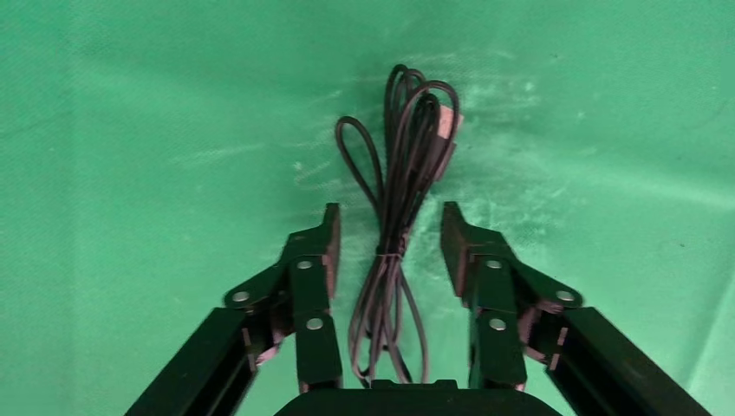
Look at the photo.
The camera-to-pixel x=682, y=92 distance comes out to 0.18 metres.
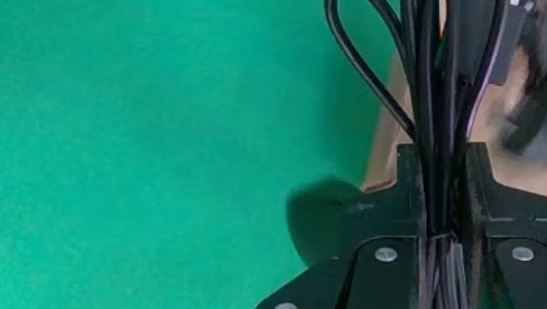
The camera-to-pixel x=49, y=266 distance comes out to 0.40 metres.
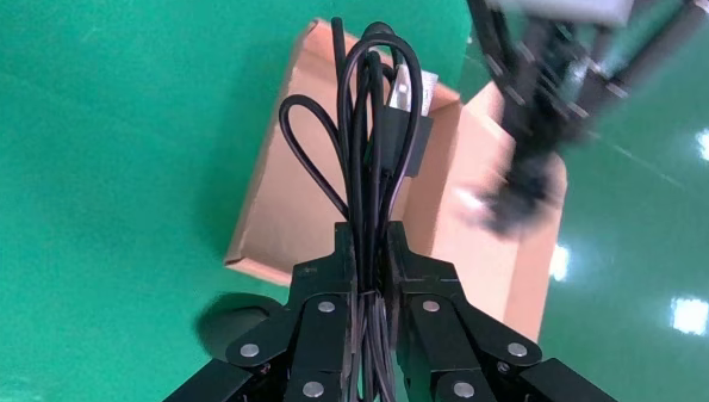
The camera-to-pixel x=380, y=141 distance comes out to 0.15 metres.
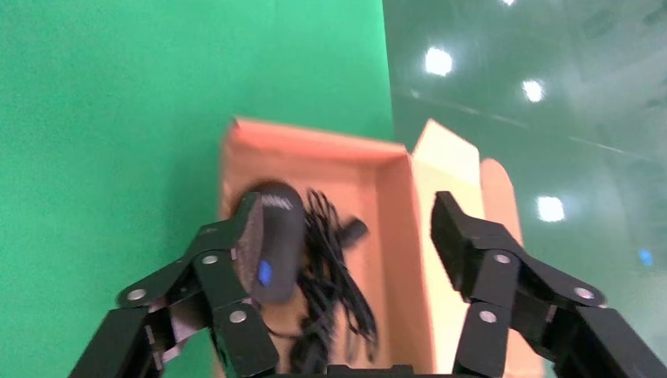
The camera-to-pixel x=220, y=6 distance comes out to 0.40 metres.
